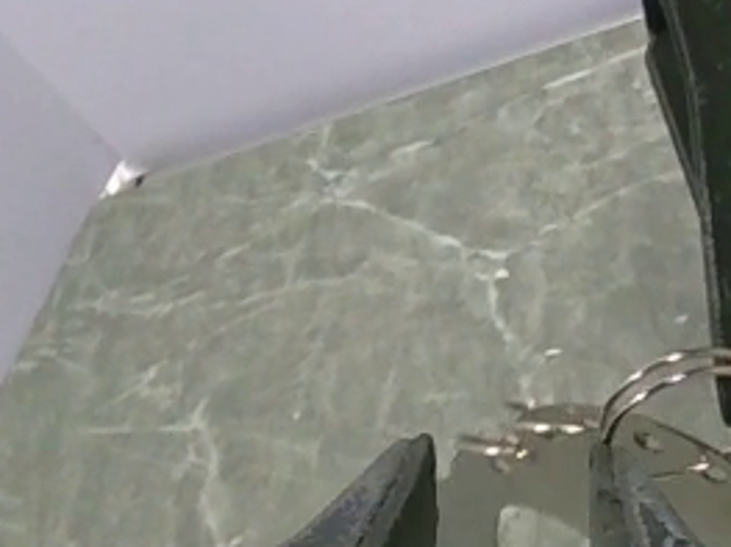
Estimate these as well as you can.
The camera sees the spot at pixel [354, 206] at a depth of 76.7 centimeters.
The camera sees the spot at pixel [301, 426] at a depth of 65.2 centimeters.
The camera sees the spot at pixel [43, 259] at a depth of 92.2 centimeters.
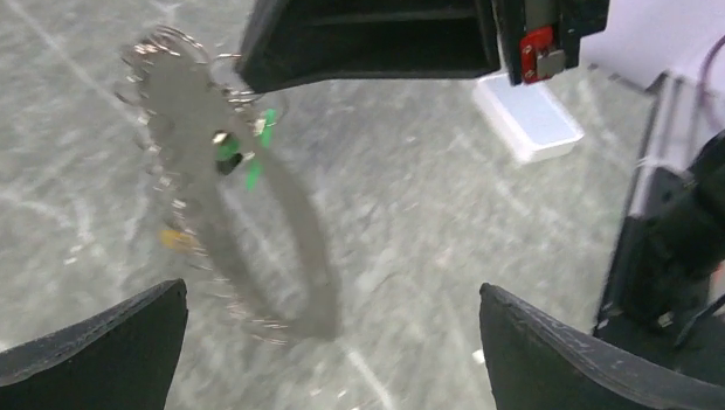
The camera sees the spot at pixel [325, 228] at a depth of 41.1 centimeters.
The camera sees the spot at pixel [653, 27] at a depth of 62.9 centimeters.
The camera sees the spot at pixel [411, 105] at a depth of 52.3 centimeters.
